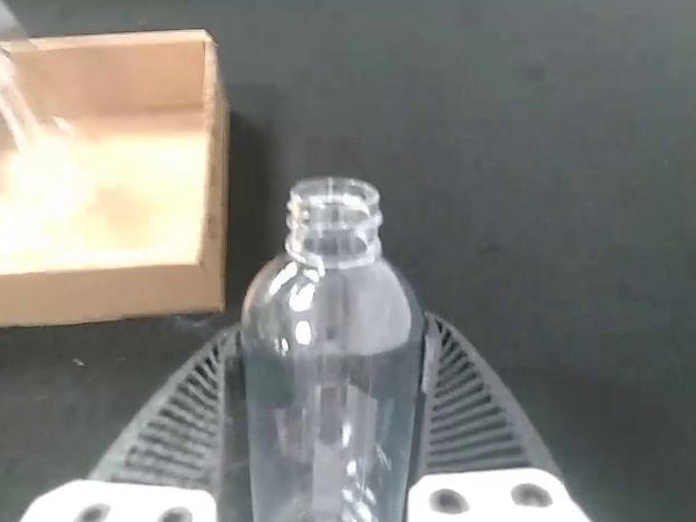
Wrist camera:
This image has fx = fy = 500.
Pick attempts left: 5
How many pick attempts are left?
There are 5 pick attempts left.
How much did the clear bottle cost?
I can't tell the bottle's price from a photo.
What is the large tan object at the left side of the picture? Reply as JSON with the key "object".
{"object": "cardboard box"}
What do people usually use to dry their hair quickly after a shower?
A hair dryer
The open bottle at column 332, row 249 and the surface at column 509, row 146: which of them is farther from the lens?
The surface at column 509, row 146 lies farther out.
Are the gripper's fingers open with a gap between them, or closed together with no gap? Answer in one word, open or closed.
Open
